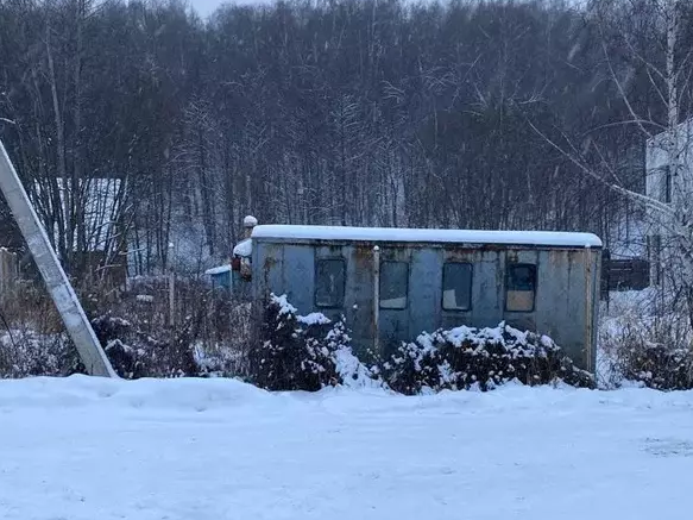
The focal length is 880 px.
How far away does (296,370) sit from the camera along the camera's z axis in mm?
11625

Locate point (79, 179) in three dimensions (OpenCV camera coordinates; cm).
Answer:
(-826, -249, 2720)

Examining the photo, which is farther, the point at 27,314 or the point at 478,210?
the point at 478,210

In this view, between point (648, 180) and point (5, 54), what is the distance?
64.9 feet

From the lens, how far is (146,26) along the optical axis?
56.3m

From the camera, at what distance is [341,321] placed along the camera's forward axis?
12534mm

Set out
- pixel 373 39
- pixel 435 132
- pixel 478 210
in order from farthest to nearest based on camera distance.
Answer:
pixel 373 39 > pixel 435 132 > pixel 478 210

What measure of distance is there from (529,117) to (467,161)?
379 cm

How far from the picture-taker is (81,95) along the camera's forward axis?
2878 cm

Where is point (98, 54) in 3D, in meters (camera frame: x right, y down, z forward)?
(-8.46, -6.97, 30.32)

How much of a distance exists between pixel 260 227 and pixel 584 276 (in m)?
4.76

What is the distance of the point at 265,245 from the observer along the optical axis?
12701mm

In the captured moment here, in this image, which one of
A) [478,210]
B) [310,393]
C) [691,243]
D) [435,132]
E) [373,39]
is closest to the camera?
[310,393]

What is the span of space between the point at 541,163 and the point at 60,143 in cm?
2261

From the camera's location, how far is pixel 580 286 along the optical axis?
1289cm

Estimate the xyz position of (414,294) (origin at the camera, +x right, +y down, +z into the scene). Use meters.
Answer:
(0.99, 0.51, 12.91)

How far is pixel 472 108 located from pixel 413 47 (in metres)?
14.6

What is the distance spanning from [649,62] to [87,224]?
1682 centimetres

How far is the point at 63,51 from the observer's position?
2799cm

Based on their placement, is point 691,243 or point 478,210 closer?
point 691,243

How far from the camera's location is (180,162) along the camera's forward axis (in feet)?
157

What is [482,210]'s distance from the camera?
133 ft

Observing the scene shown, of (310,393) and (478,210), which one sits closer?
(310,393)
